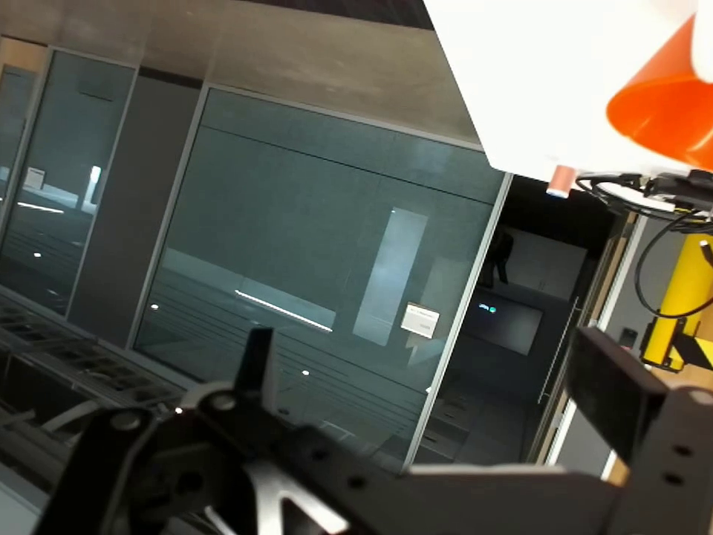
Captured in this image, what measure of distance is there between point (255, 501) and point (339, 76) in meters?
2.926

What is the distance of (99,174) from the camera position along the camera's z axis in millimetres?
3964

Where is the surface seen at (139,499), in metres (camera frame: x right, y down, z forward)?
(-0.036, 0.039, 0.088)

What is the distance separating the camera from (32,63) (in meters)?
3.927

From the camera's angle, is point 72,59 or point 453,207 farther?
point 72,59

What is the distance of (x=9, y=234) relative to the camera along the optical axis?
13.867ft

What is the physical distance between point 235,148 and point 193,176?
1.243ft

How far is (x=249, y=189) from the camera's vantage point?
3741mm

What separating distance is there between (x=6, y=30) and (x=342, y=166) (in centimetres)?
257.0

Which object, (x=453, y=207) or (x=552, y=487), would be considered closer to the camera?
(x=552, y=487)

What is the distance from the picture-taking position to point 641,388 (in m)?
0.131

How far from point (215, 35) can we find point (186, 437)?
297.0 cm

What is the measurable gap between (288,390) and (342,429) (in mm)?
467

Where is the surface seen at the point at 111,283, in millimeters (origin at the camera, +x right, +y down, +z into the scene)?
(-1889, 123, 4081)

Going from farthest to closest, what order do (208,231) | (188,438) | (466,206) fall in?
(208,231) > (466,206) > (188,438)

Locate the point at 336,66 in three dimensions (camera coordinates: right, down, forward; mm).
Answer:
(-101, -991, 2695)

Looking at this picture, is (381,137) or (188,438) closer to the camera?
(188,438)

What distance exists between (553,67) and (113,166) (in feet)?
13.168

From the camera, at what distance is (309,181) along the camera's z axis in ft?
11.940

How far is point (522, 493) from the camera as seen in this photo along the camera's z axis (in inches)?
3.61

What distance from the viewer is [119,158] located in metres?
3.900

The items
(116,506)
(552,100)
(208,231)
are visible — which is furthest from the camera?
(208,231)

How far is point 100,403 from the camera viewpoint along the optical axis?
3515 mm
